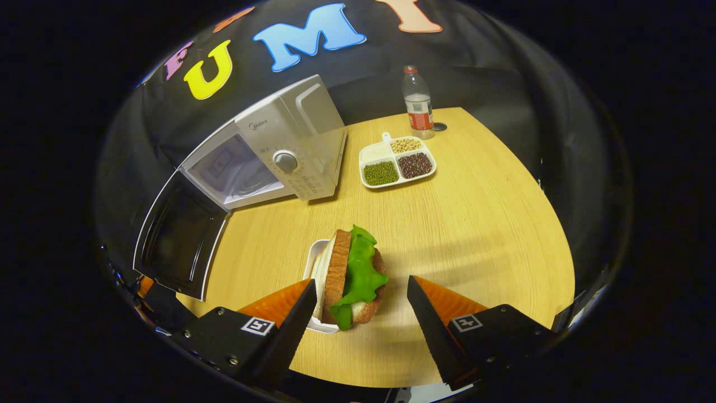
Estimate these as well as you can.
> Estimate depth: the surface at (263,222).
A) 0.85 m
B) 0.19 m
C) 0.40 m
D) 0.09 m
C
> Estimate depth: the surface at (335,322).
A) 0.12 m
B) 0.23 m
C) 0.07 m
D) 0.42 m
A
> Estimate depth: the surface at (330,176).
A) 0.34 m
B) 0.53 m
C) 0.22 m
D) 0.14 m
A
